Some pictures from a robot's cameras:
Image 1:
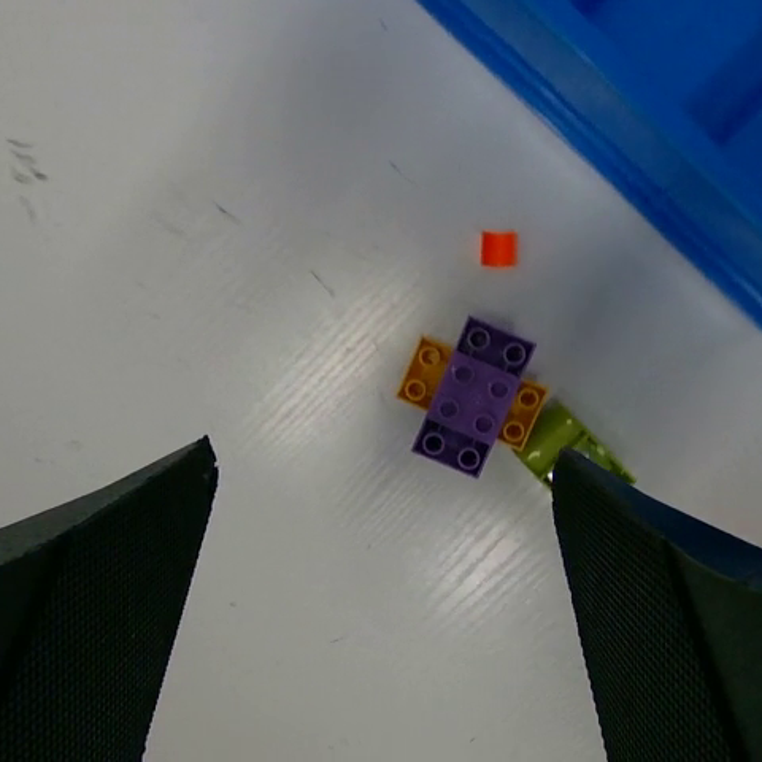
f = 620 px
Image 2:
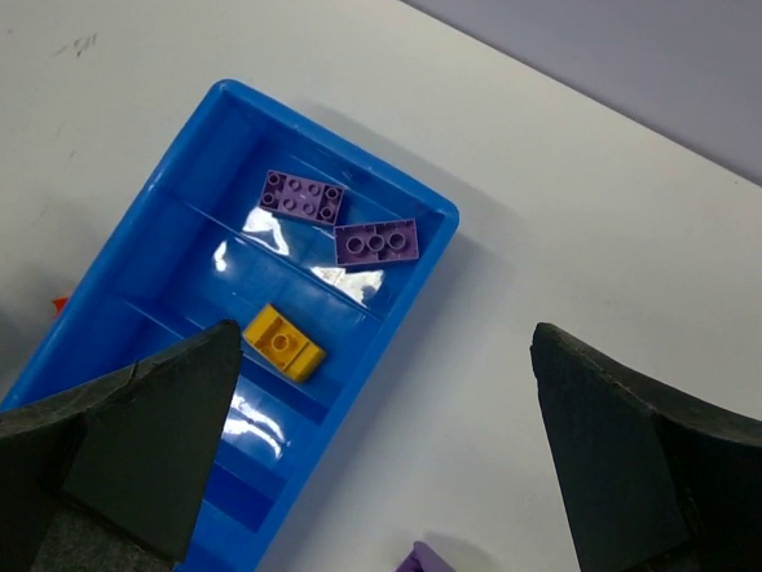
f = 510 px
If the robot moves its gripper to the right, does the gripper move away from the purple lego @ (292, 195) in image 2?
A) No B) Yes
B
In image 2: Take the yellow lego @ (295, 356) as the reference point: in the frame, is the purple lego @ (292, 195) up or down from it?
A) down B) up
B
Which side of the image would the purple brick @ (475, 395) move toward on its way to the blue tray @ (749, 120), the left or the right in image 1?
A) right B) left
A
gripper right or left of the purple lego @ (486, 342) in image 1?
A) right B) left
B
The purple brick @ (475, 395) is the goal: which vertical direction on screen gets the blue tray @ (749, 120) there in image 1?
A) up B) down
B
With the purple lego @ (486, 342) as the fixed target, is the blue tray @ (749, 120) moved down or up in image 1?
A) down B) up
A
